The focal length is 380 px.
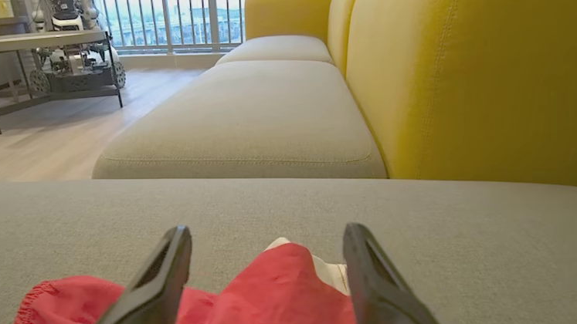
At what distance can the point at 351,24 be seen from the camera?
1598 mm

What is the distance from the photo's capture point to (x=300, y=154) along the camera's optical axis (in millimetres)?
696

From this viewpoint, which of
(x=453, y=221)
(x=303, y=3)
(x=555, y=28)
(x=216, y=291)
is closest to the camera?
(x=216, y=291)

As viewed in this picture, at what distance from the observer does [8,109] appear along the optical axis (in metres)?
2.092

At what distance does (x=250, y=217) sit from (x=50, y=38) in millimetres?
2272

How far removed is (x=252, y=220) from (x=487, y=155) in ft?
1.403

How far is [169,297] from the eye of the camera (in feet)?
0.273

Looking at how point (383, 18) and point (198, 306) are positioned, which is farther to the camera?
point (383, 18)

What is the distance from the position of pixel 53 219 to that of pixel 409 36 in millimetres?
597

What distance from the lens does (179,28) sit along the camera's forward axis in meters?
4.049

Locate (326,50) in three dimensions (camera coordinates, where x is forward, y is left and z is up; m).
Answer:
(2.183, -0.203, 0.605)

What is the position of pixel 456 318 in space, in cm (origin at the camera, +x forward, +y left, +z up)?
(26.6, -11.8, -11.1)

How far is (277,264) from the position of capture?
0.233 meters

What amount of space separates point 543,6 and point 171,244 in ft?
2.050

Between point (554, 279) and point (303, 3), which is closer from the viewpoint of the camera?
point (554, 279)

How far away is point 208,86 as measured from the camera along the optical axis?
1.144m

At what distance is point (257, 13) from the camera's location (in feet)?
9.642

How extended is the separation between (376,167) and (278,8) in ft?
8.025

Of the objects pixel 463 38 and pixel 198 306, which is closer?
pixel 198 306

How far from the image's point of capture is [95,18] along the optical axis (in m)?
2.899

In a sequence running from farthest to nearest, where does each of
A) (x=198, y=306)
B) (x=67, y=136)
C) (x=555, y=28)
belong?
(x=67, y=136), (x=555, y=28), (x=198, y=306)

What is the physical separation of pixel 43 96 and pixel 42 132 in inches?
27.10

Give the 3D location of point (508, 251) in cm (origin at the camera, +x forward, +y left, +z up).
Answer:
(34.4, -19.6, -8.0)
